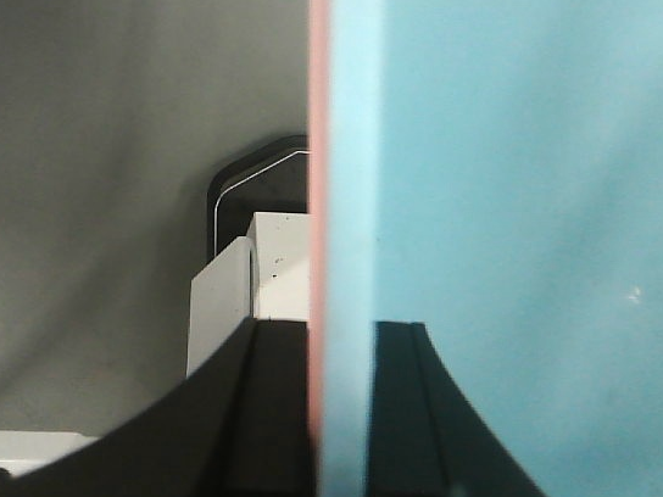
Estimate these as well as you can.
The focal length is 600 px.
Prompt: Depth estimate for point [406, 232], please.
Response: 0.179m

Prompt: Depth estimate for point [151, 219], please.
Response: 0.991m

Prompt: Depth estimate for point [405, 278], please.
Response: 0.177m

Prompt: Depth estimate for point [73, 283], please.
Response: 0.996m

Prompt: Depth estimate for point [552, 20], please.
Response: 0.166m

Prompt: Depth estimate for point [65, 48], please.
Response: 0.880m

